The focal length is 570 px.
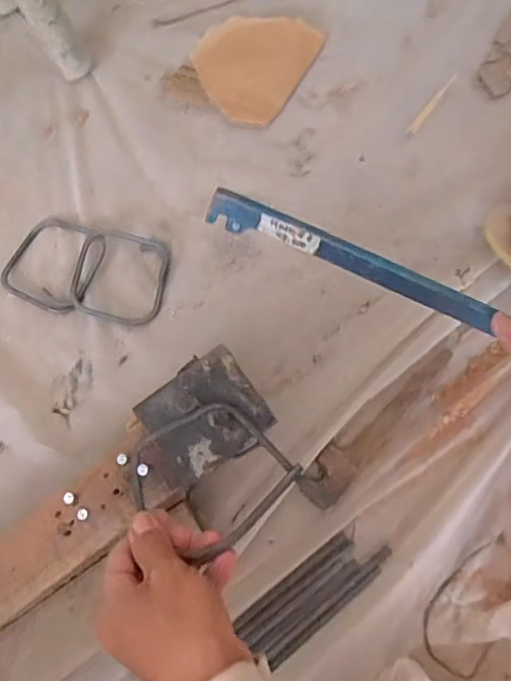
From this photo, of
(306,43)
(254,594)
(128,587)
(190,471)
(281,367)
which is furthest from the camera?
(306,43)

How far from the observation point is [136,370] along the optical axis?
1.917ft

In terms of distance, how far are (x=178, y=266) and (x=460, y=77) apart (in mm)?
424

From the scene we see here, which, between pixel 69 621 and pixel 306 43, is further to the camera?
pixel 306 43

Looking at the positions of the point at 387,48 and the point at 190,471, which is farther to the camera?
the point at 387,48

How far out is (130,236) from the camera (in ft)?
1.984

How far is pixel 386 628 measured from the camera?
538 millimetres

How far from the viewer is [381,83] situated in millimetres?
675

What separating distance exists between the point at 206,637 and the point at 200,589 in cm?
2.9

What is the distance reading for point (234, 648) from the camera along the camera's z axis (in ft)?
1.118

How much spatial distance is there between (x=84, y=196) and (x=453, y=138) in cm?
44.3

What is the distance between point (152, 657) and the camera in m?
0.339

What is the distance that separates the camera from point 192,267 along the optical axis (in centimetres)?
62.1

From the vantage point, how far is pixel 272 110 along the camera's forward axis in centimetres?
65.6

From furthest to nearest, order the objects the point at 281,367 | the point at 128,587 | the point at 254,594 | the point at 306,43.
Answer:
1. the point at 306,43
2. the point at 281,367
3. the point at 254,594
4. the point at 128,587

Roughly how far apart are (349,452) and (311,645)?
163 millimetres

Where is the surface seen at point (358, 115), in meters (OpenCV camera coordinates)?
(0.124, -0.273, 0.664)

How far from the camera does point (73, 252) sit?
24.14 inches

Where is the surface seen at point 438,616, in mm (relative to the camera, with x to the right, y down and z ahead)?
(160, 238, 544)

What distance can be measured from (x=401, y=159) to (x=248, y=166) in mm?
182

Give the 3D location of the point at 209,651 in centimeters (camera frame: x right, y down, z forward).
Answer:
(-2.5, 16.4, 33.0)

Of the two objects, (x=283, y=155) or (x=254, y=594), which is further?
(x=283, y=155)

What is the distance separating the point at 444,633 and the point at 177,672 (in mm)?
307
